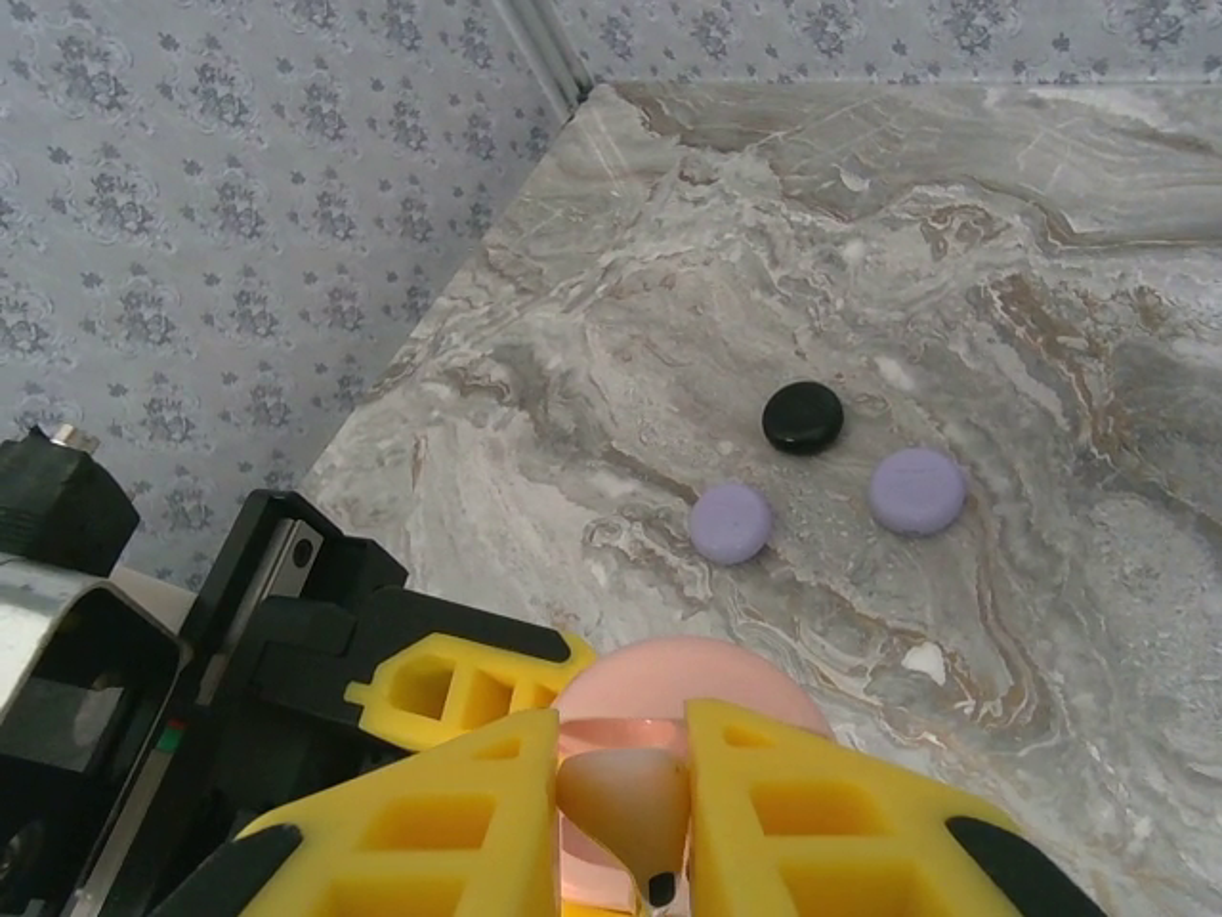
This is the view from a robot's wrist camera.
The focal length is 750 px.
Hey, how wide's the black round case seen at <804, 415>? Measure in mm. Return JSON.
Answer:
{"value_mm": 48}
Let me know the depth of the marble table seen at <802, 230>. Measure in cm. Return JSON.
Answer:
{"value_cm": 55.5}
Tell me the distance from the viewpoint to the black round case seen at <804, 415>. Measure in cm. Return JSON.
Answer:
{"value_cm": 45.3}
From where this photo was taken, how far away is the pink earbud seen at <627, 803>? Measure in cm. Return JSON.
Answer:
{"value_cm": 8.4}
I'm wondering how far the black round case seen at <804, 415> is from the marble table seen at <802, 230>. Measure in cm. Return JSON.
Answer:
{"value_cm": 17.9}
